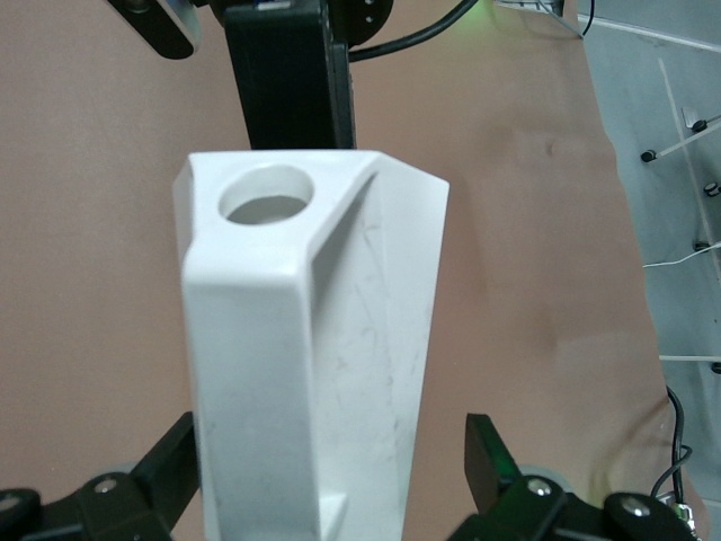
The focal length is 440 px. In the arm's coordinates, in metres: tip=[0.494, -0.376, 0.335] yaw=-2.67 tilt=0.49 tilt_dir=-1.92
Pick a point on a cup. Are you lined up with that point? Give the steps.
Cup: at (304, 371)
Spot straight below the gripper: (336, 440)
Offset right in the image ~ -0.030 m
Offset up in the image ~ 0.023 m
Image right, in the arm's axes = (cos(yaw), sin(yaw)) = (cos(-2.67), sin(-2.67)) = (-0.891, -0.454)
Image up, in the arm's axes = (-sin(yaw), cos(yaw)) = (0.454, -0.891)
Move = offset right * image right + offset up * image up = -0.030 * (-0.891, -0.454) + 0.023 * (0.454, -0.891) = (0.037, -0.007) m
Target = tip + move = (0.494, -0.376) + (0.037, -0.007) = (0.531, -0.383) m
Length of the move = sqrt(0.037**2 + (-0.007)**2) = 0.038 m
Lined up (within 0.02 m)? 0.038 >= 0.02, so no
